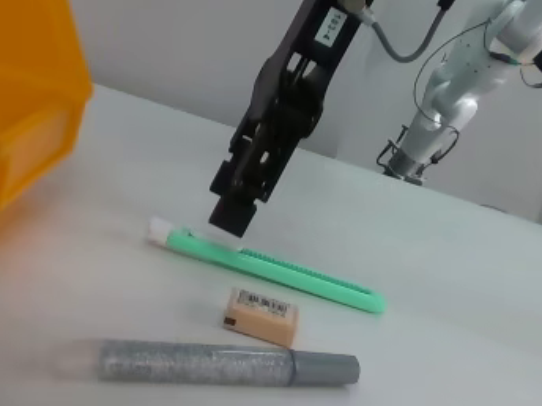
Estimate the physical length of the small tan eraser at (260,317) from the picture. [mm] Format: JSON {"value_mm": 31}
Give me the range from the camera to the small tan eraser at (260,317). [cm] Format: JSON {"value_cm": 42.3}
